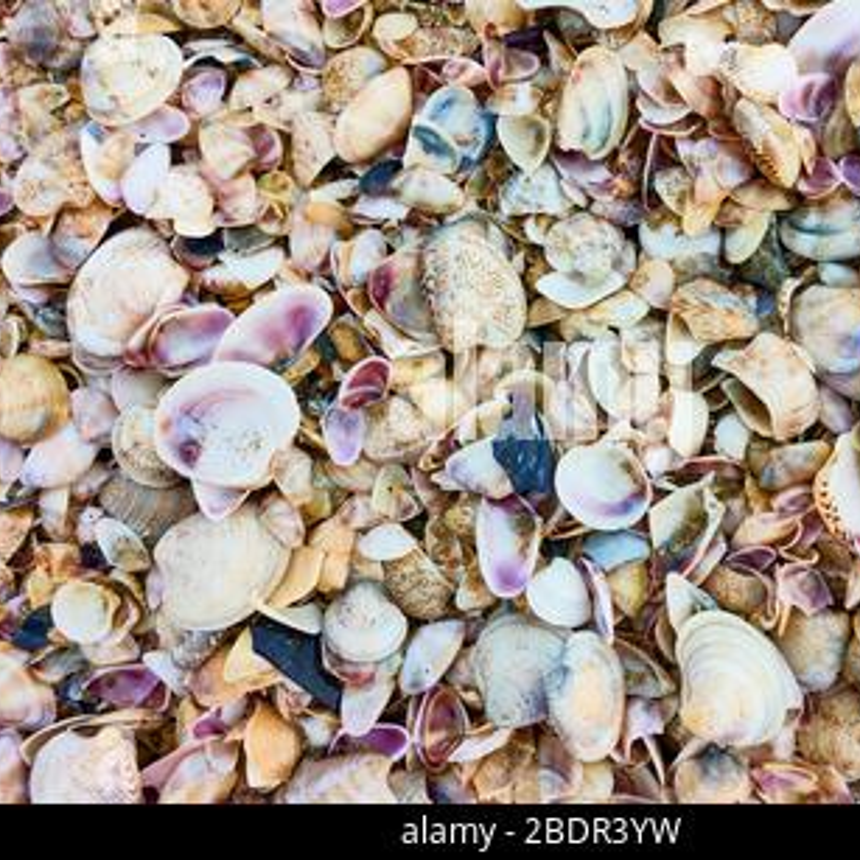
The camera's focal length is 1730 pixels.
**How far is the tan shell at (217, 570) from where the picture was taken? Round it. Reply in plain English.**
The camera sees the tan shell at (217, 570) at a depth of 11in.

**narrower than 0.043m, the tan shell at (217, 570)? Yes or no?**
yes

